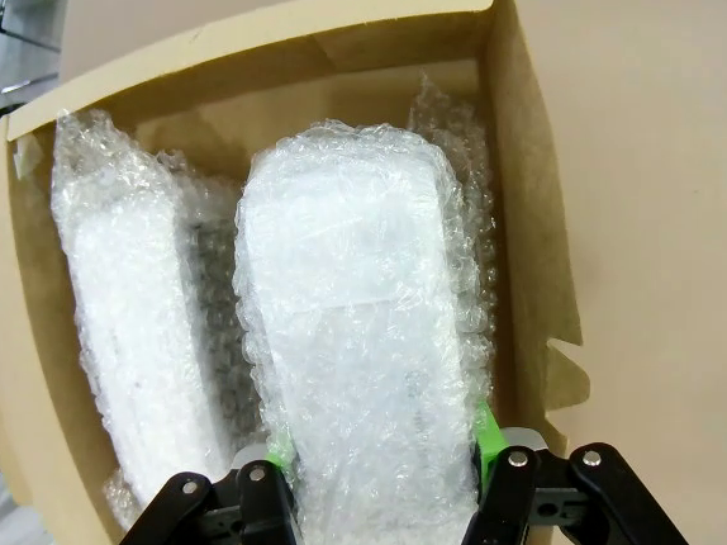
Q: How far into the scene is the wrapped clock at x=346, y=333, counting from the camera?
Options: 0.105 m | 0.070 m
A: 0.105 m
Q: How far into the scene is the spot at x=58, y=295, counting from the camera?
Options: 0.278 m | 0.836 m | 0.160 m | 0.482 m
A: 0.160 m
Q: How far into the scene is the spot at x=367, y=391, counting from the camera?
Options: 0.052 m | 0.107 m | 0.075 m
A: 0.107 m
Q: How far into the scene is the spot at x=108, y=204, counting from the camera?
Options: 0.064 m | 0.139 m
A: 0.139 m
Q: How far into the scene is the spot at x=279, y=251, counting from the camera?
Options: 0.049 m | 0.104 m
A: 0.104 m
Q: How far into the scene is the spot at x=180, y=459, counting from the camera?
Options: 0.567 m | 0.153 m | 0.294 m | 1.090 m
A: 0.153 m
